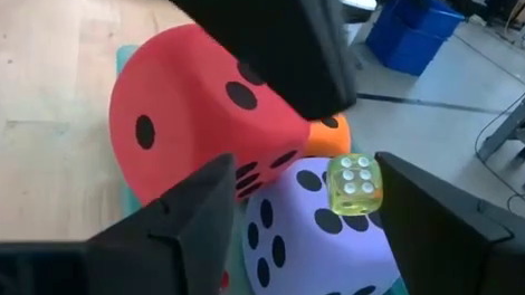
**Suppose someone stood far beyond both objects, looking straight back toward the camera. Which would be farther from them, the red die at (194,127) or the orange die at (328,136)?**
The red die

**If the red die at (194,127) and the orange die at (328,136) swapped places, on which side of the red die at (194,127) would the orange die at (328,136) then be in the image, right or left?**
Left

**If the photo were read like a map with north at the top, which of the orange die at (328,136) or the purple die at (295,231) would be further north?**
The orange die

